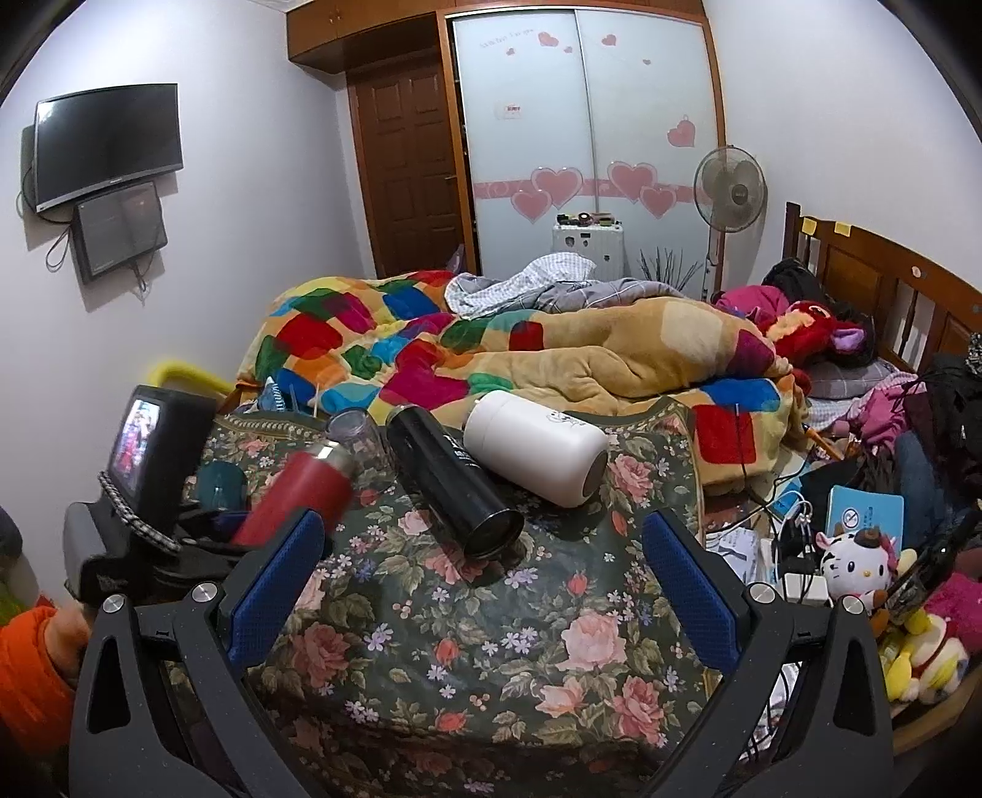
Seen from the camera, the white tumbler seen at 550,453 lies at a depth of 13.2 in.
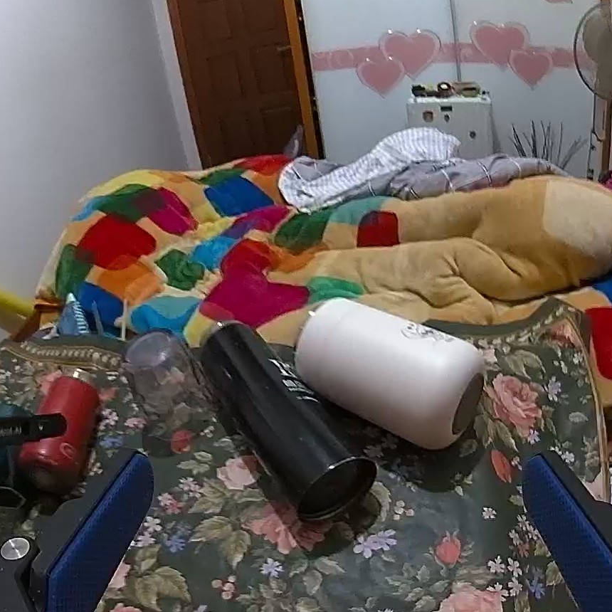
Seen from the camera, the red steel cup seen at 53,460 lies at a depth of 12.5 in.
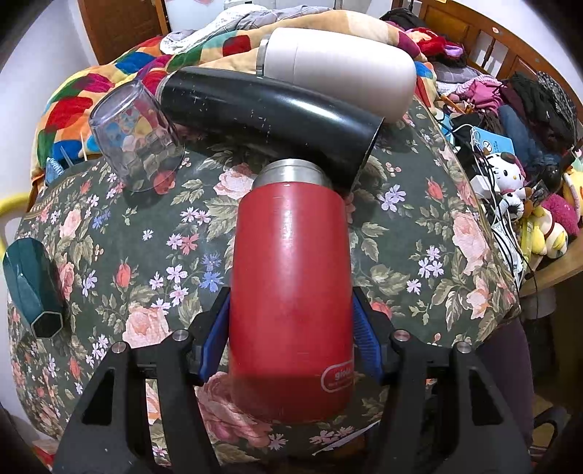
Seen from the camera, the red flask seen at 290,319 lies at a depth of 3.2 in.
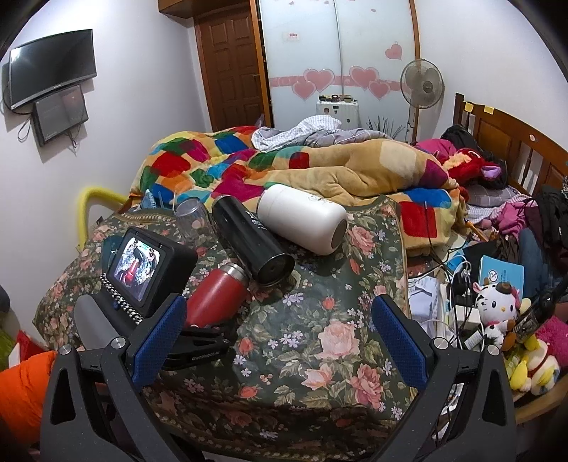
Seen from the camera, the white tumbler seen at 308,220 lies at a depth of 12.3 in.
